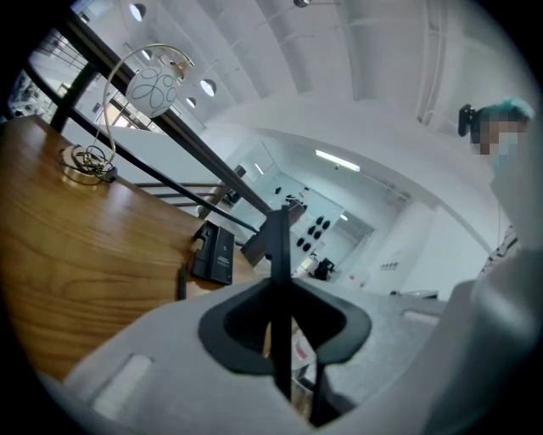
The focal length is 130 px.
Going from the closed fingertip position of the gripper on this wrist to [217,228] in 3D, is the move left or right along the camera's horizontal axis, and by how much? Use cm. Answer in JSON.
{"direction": "left", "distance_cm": 21.5}

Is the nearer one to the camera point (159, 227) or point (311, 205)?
point (159, 227)

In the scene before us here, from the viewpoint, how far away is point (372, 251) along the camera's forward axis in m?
2.432

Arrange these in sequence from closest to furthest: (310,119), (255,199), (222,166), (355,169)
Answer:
(222,166) → (255,199) → (310,119) → (355,169)

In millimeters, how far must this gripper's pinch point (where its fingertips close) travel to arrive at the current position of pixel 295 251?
3238

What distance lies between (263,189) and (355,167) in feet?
9.586

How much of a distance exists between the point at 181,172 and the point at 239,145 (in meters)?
1.793

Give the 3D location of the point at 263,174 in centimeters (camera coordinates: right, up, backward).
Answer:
(-45.5, 137.8, -408.1)

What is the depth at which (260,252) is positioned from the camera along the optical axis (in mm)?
1395

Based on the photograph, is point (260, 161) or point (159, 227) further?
point (260, 161)

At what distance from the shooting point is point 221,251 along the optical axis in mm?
375

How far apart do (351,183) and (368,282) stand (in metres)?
2.596

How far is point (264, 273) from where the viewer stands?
8.451 ft

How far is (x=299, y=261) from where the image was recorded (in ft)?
10.059

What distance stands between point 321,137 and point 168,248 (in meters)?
2.004

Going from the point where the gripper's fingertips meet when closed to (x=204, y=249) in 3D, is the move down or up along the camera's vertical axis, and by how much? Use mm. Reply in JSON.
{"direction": "down", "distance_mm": 42}

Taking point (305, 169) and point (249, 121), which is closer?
point (249, 121)

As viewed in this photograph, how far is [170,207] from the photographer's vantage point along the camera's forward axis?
0.436 metres

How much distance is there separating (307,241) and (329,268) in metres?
3.490

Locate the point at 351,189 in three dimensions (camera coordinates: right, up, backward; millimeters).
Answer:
(2012, 741, -3146)

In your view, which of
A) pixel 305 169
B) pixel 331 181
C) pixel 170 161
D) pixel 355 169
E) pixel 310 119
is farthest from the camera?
pixel 305 169

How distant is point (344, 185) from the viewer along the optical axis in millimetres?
3263

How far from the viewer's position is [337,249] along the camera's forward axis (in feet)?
19.329

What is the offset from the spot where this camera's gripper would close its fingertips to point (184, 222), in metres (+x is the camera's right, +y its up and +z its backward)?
(-0.377, 0.030, -0.334)

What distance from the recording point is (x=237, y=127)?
9.871ft

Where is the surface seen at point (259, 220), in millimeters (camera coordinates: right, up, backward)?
(-565, -129, -3968)

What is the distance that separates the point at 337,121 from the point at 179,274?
7.898ft
